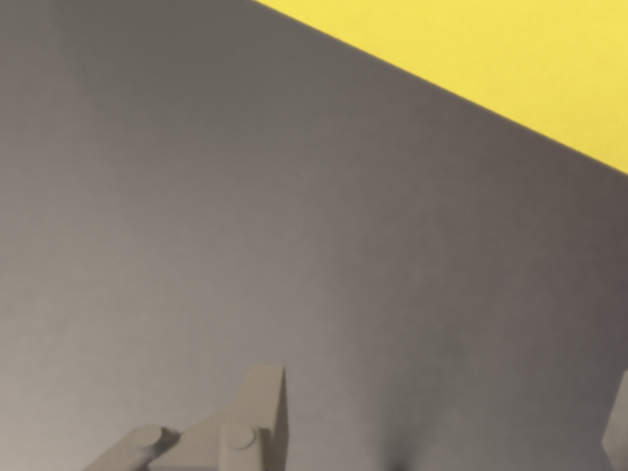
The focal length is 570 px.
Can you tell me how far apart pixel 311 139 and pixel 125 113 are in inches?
12.10

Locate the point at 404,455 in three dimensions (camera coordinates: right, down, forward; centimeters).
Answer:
(23.2, 56.6, 147.3)

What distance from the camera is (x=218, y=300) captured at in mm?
1202

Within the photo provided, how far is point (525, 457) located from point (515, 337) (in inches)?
17.64

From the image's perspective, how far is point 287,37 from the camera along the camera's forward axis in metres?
0.816

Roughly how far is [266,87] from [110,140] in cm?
30.1

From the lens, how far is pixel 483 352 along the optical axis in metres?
1.175

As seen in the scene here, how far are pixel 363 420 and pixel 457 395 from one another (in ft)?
0.829

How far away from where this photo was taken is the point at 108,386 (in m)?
1.478

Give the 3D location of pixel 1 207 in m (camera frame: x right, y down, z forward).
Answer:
(-0.603, -0.054, 1.126)

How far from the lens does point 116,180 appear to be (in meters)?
1.036

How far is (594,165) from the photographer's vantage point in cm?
86.4

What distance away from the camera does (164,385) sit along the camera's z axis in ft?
4.709

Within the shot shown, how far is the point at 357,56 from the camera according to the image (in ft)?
2.678

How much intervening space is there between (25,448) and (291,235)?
4.199 feet

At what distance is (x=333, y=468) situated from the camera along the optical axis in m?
1.569

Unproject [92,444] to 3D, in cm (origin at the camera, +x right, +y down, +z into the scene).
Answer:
(-64.3, 60.9, 169.3)
